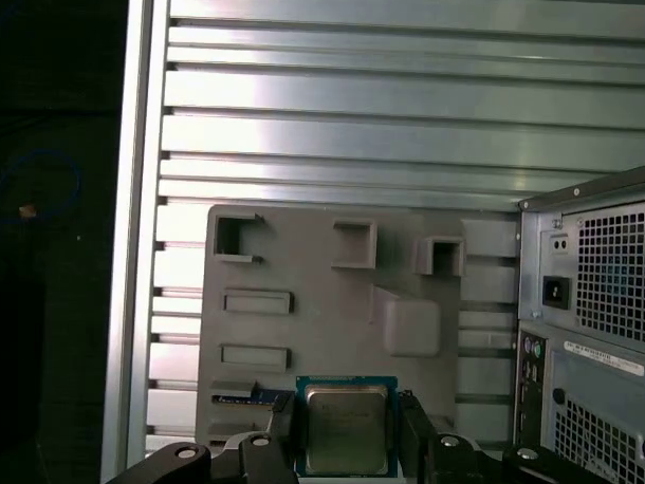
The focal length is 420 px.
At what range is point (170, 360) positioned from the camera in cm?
35.9

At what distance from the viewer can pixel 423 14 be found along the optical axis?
1.210 ft

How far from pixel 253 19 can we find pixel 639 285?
1.166ft

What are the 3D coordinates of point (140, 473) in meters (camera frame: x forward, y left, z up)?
(0.093, 0.041, -0.052)

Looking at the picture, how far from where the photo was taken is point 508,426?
0.36m

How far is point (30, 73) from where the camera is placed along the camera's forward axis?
120.1 centimetres

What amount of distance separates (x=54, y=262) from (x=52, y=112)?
1.425 feet

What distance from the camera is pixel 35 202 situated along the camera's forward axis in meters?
1.20

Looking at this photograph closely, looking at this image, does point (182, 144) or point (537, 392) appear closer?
point (537, 392)

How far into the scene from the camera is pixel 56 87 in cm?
120.0

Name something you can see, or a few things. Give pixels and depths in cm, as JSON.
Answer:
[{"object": "cpu", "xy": [346, 429], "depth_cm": 14.8}]

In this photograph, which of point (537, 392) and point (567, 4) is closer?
point (537, 392)

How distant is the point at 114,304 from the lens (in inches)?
14.17

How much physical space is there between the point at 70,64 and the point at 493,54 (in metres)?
1.26

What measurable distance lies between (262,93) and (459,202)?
0.646 ft

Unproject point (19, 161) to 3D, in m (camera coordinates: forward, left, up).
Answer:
(1.198, 0.876, 0.234)

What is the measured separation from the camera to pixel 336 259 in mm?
354

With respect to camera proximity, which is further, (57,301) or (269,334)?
(57,301)
